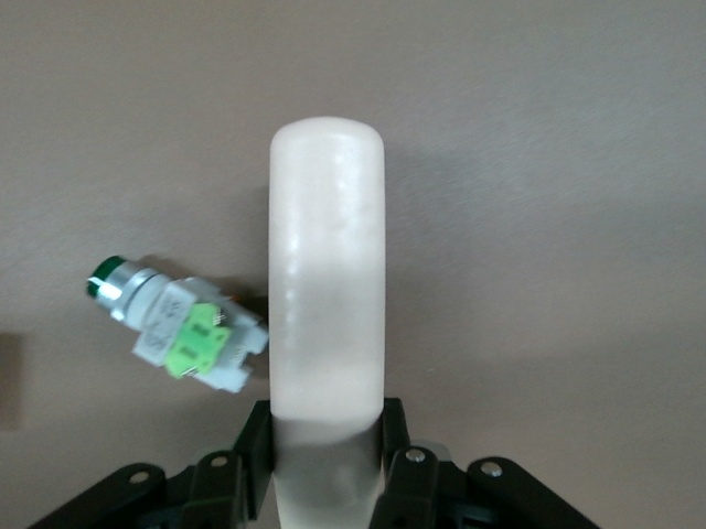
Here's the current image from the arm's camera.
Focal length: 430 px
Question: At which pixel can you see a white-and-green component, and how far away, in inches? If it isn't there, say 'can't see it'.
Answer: (182, 324), 7.4 inches

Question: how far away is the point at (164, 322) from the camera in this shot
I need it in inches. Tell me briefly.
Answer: Approximately 7.4 inches.

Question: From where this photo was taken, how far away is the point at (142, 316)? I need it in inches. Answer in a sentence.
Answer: The point at (142, 316) sits about 7.5 inches away.

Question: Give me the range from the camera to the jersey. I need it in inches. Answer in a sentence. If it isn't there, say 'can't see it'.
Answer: can't see it

